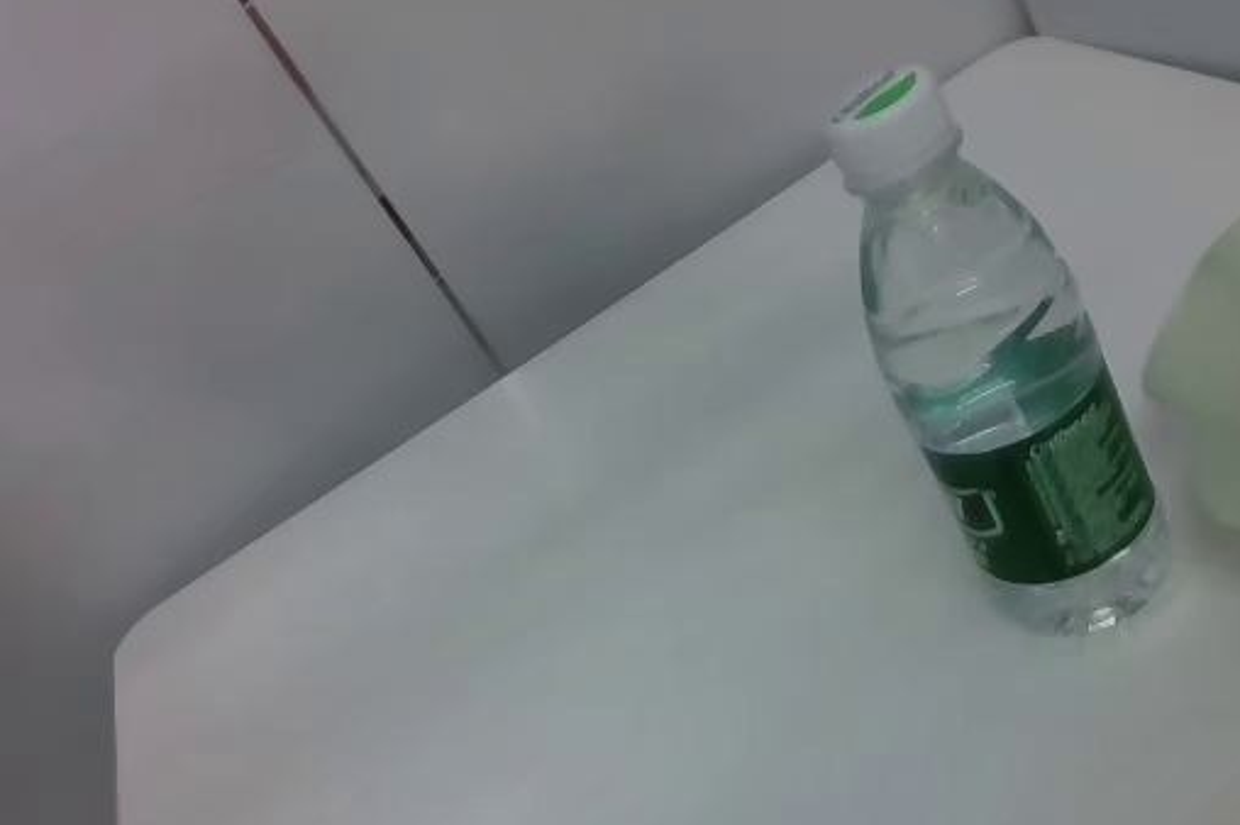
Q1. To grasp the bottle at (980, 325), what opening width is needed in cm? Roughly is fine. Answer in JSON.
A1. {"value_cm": 6}

